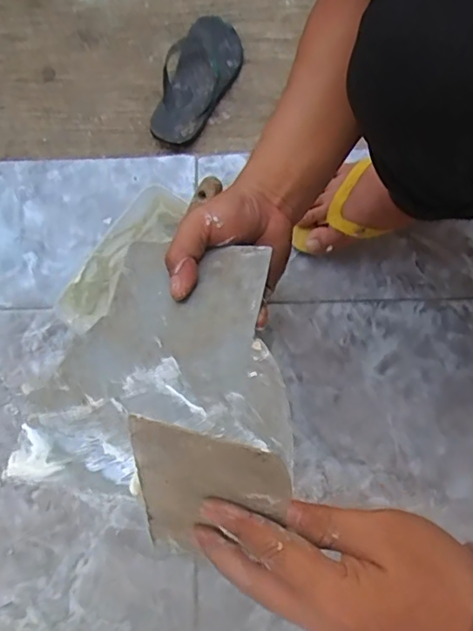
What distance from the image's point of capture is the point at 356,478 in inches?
24.57

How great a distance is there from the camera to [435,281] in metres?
0.66

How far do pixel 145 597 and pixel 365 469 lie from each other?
0.29 meters

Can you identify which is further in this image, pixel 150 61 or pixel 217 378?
pixel 150 61

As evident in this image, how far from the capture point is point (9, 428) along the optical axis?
2.173 feet

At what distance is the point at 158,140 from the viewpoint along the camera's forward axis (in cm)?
75.8

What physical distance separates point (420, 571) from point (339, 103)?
1.080ft

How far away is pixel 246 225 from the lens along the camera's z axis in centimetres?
40.1

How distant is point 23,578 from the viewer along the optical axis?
0.65 metres

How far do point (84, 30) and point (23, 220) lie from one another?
1.033 feet

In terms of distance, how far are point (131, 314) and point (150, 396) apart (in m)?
0.07

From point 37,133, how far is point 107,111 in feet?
0.34

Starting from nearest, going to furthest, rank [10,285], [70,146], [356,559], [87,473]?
[356,559] < [87,473] < [10,285] < [70,146]

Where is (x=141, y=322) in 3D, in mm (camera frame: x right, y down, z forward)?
(-68, 4, 394)

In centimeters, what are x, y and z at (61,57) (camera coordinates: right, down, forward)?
(-25.6, -37.8, 78.8)

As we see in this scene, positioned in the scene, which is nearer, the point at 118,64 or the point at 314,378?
the point at 314,378

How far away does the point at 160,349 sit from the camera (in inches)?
14.91

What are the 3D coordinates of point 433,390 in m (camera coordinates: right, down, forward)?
(0.237, 0.090, 0.637)

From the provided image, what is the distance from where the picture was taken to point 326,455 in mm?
637

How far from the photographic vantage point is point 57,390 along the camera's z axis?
38.8cm

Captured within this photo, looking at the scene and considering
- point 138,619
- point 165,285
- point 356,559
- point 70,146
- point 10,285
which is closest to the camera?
point 356,559

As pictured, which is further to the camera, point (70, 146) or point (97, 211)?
point (70, 146)

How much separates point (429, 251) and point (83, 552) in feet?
1.81
